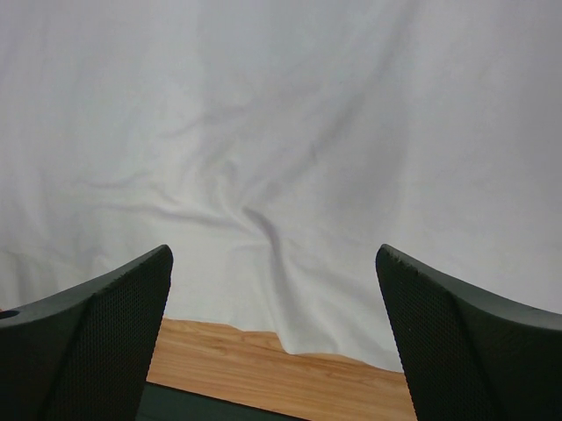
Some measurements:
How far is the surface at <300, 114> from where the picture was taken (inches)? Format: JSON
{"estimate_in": 10.3}
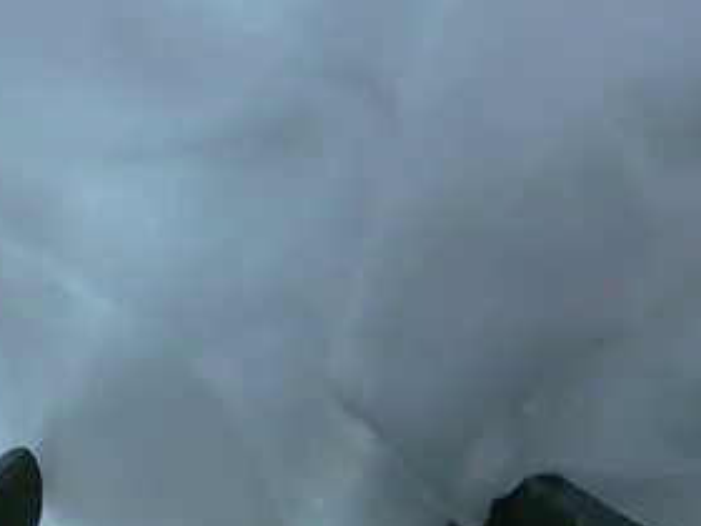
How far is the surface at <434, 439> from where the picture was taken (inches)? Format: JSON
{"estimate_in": 5.5}
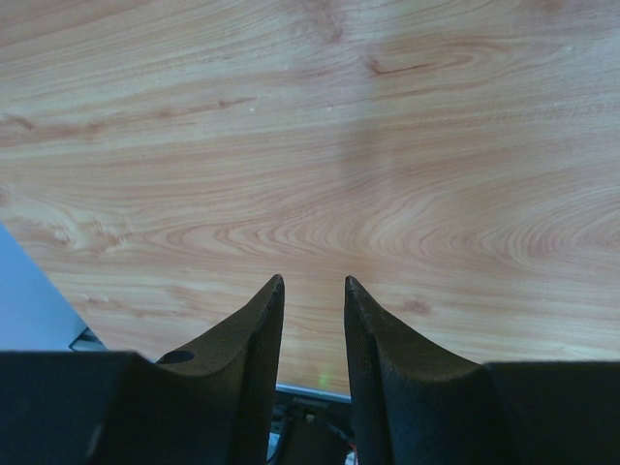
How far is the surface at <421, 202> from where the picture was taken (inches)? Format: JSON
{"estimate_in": 7.3}
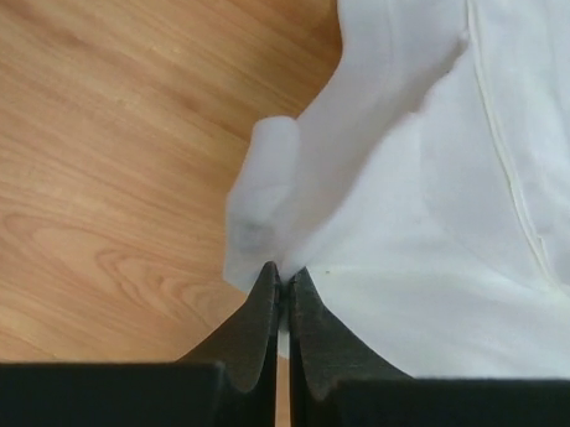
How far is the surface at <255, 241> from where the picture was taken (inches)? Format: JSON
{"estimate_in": 8.8}
